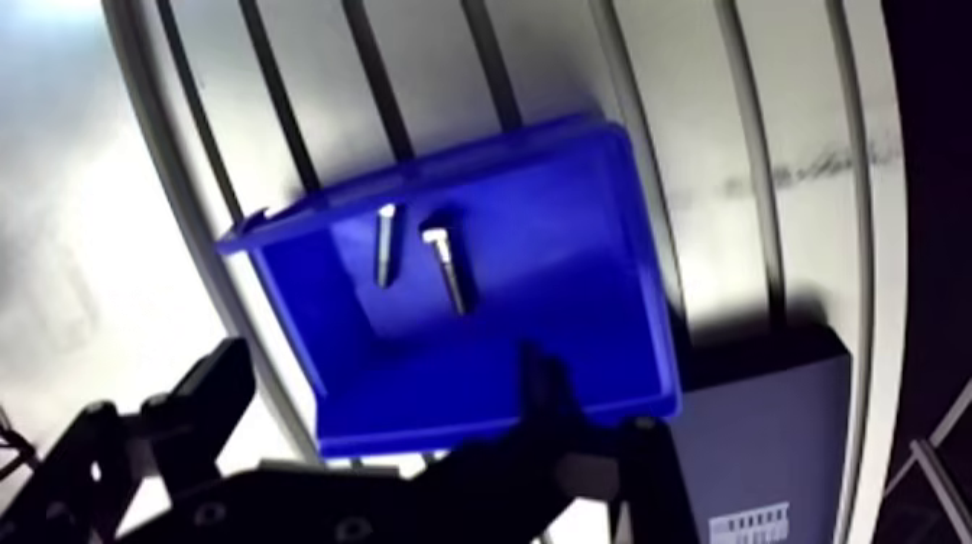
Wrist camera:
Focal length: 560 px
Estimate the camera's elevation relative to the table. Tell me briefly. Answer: The camera is at 23.1 cm.
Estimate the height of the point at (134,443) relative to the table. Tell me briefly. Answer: It's 15.8 cm up.
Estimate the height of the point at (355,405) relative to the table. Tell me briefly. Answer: It's 4.5 cm up.
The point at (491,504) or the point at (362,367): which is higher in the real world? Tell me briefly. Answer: It's the point at (491,504).
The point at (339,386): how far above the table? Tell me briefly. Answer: Its height is 3.3 cm.
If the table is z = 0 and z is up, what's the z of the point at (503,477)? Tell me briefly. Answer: It's 15.6 cm up.
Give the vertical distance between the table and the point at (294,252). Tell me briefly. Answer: It's 2.3 cm up.
